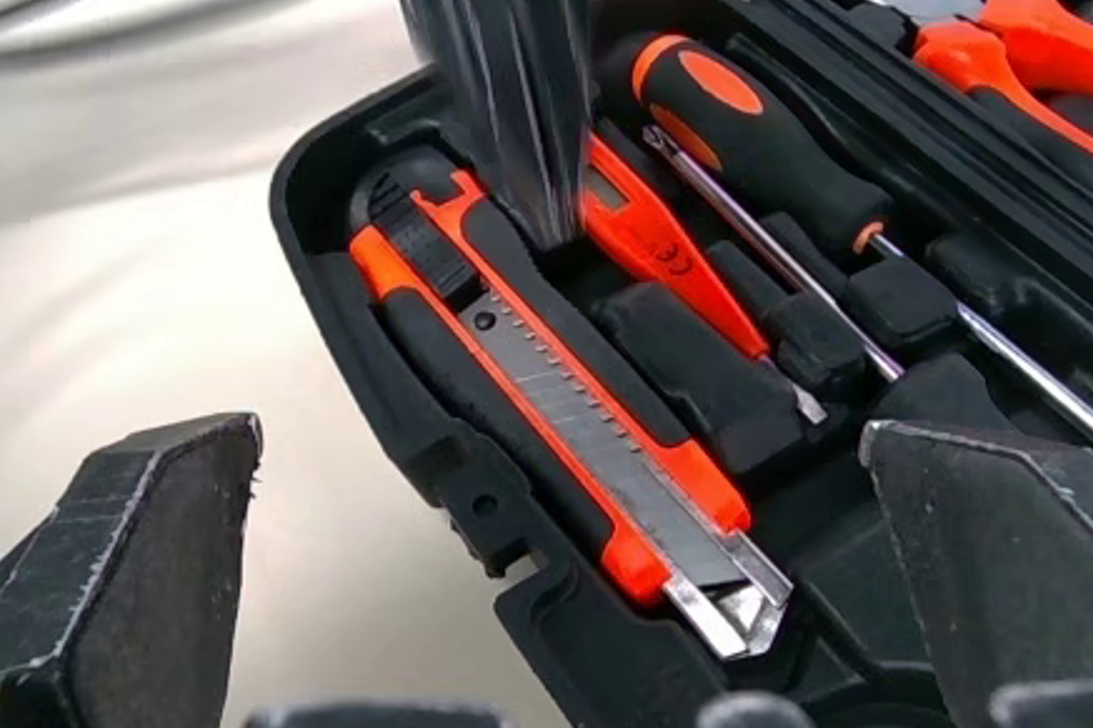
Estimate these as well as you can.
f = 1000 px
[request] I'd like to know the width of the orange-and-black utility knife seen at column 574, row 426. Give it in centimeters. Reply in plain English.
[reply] From the image, the width of the orange-and-black utility knife seen at column 574, row 426 is estimated at 3.1 centimeters.
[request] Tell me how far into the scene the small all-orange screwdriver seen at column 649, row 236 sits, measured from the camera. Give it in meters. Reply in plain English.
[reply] From where the picture was taken, the small all-orange screwdriver seen at column 649, row 236 is about 0.230 meters away.
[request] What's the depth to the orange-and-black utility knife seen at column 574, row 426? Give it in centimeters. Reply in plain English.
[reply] The orange-and-black utility knife seen at column 574, row 426 has a depth from the camera of 20.2 centimeters.
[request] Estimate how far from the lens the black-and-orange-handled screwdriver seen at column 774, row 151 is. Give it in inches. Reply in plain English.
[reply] The z-distance from the camera to the black-and-orange-handled screwdriver seen at column 774, row 151 is 9.4 inches.
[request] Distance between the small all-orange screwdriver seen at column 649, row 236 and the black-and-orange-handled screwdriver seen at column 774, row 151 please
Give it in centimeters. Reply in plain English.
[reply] In the real scene, the small all-orange screwdriver seen at column 649, row 236 and the black-and-orange-handled screwdriver seen at column 774, row 151 are separated by 3.9 centimeters, point to point.
